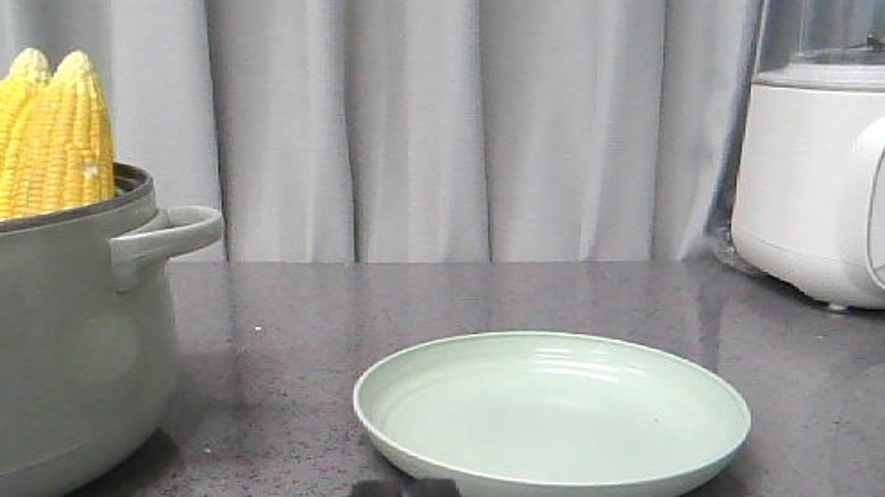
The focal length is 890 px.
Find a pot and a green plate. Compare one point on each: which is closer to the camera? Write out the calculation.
Pot: pixel (8, 347), depth ≈ 34.7 cm
Green plate: pixel (544, 422), depth ≈ 47.5 cm
Comparison: 34.7 < 47.5
Closer to the camera: pot
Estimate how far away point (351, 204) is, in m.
0.834
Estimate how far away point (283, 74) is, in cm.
80.1
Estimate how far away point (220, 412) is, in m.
0.511
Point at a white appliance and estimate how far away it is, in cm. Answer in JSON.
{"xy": [859, 174], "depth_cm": 62.5}
